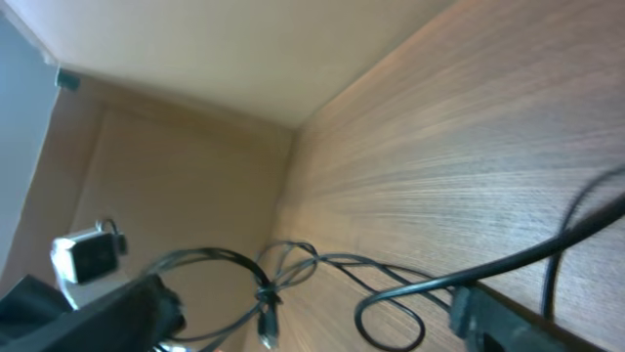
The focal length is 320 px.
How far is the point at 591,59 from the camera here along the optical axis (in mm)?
214

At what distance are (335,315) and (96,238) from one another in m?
0.335

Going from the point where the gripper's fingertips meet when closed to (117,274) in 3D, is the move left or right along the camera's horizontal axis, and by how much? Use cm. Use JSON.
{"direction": "left", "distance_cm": 19.2}

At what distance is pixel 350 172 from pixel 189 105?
69.0 centimetres

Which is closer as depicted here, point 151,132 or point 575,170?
point 575,170

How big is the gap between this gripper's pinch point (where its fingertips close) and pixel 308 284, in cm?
55.7

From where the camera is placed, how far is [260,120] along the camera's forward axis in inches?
41.97

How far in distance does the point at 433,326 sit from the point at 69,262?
335 mm

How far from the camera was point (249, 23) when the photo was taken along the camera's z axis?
56.2 centimetres

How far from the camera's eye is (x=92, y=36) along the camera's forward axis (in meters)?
0.746

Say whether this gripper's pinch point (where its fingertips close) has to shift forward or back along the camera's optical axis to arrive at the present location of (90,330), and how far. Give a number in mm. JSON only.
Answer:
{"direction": "back", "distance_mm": 30}

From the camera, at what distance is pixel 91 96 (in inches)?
38.18

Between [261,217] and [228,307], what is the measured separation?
0.309 meters

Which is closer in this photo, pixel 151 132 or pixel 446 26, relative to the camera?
pixel 446 26

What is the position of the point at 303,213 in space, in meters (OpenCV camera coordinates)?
(-0.015, 0.093, 0.774)

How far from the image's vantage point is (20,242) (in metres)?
0.908

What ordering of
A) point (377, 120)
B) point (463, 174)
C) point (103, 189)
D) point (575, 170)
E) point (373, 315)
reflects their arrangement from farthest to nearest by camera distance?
point (103, 189)
point (377, 120)
point (373, 315)
point (463, 174)
point (575, 170)

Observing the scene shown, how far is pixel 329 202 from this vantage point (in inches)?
24.47

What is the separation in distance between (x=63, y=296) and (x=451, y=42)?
1.695ft

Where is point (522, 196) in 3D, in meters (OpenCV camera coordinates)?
(0.161, 0.016, 0.236)

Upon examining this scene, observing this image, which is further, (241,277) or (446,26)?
(241,277)

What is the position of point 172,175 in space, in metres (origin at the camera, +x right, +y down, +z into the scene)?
(-0.434, 0.001, 1.002)

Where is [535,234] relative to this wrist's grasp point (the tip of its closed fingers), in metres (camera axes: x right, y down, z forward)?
(0.159, 0.006, 0.126)

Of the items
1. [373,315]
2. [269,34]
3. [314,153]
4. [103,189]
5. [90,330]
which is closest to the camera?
[90,330]

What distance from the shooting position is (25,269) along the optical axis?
0.906 m

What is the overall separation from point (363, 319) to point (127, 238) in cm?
84.1

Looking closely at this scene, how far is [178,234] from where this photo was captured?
995 mm
